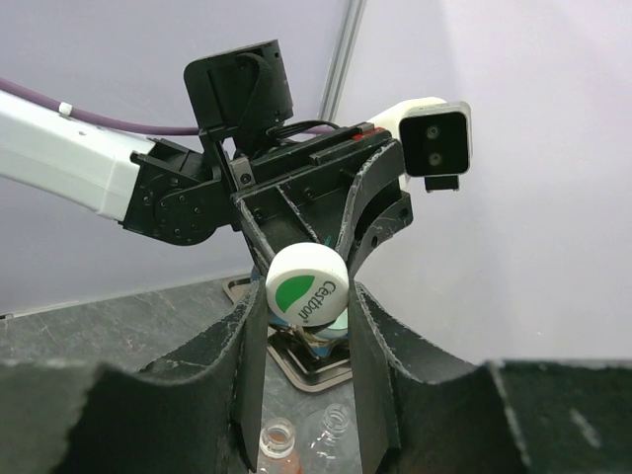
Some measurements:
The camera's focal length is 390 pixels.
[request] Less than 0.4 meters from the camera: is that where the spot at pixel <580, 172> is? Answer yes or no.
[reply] no
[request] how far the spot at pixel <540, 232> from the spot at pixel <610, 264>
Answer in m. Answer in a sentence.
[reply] The direct distance between the spot at pixel <540, 232> and the spot at pixel <610, 264> works out to 0.102 meters.
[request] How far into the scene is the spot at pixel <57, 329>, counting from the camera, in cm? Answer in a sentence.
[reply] From where the picture was taken, the spot at pixel <57, 329> is about 64.4 centimeters away.
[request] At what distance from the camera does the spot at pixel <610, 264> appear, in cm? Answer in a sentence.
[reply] The z-distance from the camera to the spot at pixel <610, 264> is 54.8 centimeters.
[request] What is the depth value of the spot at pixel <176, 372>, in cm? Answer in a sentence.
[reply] Looking through the camera, the spot at pixel <176, 372> is about 6.8 centimeters away.
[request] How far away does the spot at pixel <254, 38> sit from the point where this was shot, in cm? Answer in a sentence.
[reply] Looking through the camera, the spot at pixel <254, 38> is about 74.7 centimeters away.
